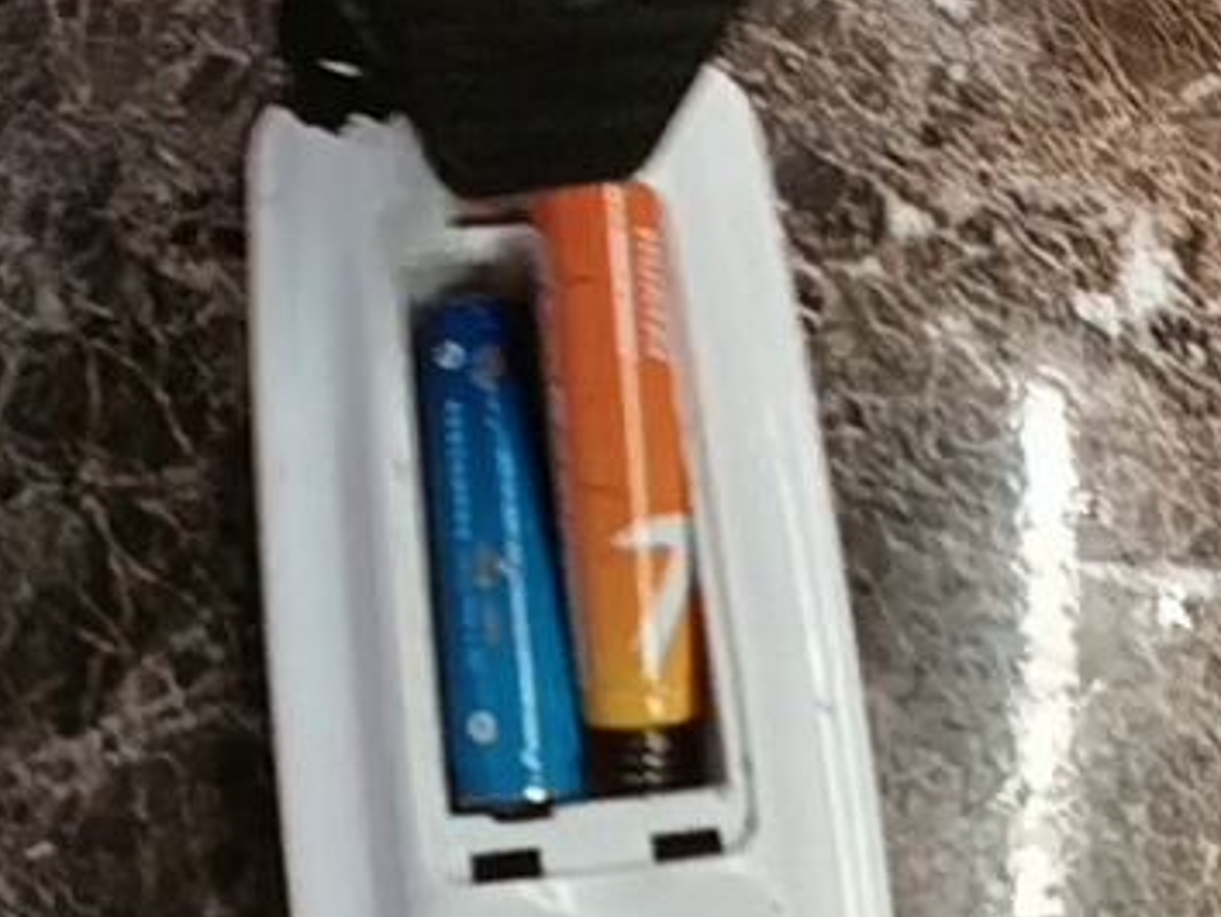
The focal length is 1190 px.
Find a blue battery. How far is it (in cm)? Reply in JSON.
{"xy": [498, 622], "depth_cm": 9.0}
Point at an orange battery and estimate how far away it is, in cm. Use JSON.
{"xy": [605, 301], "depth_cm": 9.0}
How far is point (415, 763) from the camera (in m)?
0.088
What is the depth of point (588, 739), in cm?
8.9
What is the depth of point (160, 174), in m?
0.119
